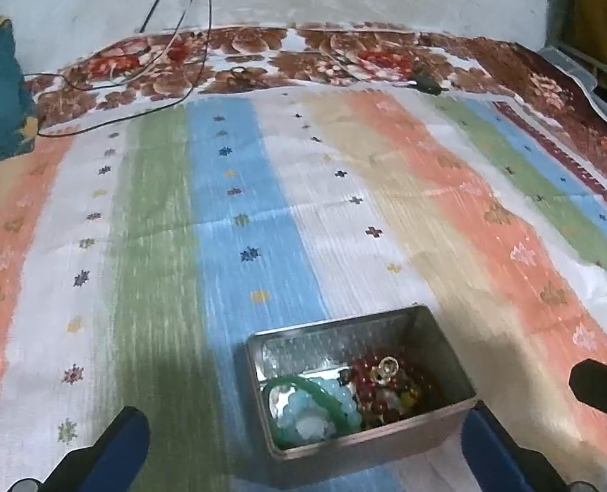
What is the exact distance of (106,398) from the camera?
0.27 metres

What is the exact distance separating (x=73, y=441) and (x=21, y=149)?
0.63m

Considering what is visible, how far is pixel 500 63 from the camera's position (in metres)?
0.98

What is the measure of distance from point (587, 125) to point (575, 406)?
0.97 meters

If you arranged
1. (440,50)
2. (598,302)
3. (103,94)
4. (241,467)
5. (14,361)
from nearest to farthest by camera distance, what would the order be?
(241,467)
(14,361)
(598,302)
(103,94)
(440,50)

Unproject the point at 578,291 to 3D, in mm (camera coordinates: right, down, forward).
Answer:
(344, 44, 396)

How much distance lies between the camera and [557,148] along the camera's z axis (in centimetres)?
73.1

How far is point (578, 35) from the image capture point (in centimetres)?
90.6

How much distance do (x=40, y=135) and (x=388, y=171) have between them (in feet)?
2.22

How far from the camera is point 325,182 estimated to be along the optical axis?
0.51 metres

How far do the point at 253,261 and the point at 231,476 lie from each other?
0.737 feet

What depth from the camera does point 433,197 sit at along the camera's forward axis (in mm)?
504

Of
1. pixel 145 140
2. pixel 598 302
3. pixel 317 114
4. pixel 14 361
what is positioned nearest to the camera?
pixel 14 361

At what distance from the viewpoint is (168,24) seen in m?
0.88

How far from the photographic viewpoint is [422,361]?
289mm

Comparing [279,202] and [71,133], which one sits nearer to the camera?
[279,202]

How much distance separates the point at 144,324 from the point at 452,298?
0.30 m

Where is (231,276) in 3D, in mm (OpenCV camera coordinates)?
(-72, 30, 386)

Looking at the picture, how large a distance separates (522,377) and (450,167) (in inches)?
14.42

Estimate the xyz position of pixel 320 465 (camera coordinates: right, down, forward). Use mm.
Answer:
(11, 135, 212)

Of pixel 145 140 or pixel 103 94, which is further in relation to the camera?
pixel 103 94

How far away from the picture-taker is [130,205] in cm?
46.9

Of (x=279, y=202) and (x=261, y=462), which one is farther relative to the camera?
(x=279, y=202)
